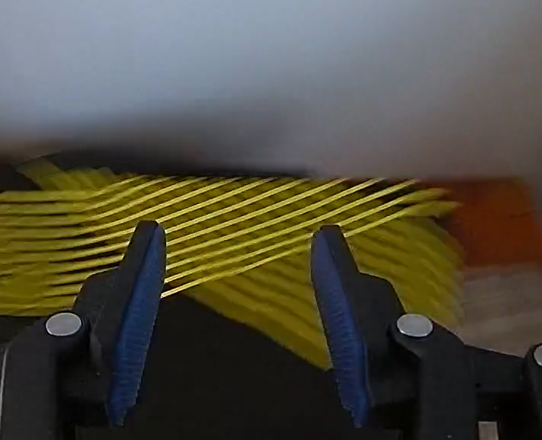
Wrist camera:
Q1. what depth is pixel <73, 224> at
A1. It's roughly 23.3 cm from the lens.

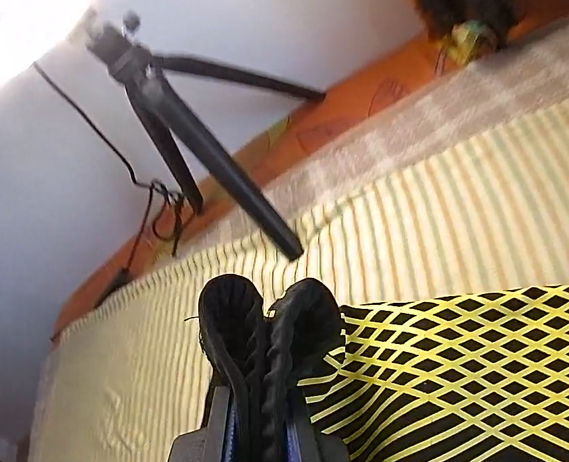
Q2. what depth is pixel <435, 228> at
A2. It's roughly 22.2 cm from the lens.

